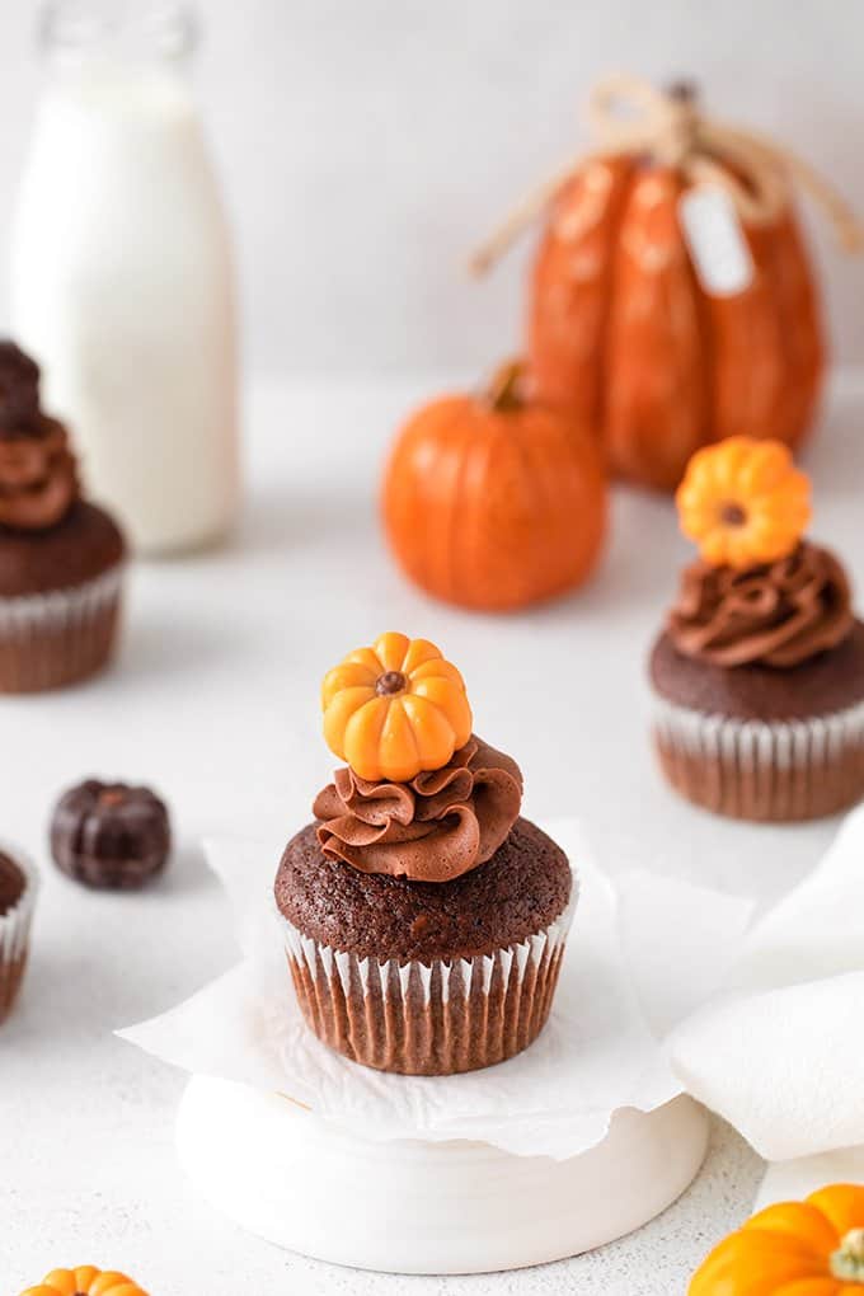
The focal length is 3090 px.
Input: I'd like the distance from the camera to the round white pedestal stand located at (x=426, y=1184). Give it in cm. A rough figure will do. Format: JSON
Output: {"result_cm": 71}
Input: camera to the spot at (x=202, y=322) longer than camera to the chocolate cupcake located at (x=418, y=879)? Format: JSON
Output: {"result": true}
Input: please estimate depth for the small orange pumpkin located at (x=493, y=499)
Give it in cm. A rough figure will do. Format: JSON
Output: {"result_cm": 103}
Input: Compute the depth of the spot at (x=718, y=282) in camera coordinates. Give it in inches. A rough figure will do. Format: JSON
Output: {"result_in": 43}
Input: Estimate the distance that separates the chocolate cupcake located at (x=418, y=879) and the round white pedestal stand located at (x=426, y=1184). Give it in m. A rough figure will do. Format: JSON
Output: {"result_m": 0.07}
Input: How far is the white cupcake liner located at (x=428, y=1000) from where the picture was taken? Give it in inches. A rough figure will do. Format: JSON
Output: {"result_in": 28}
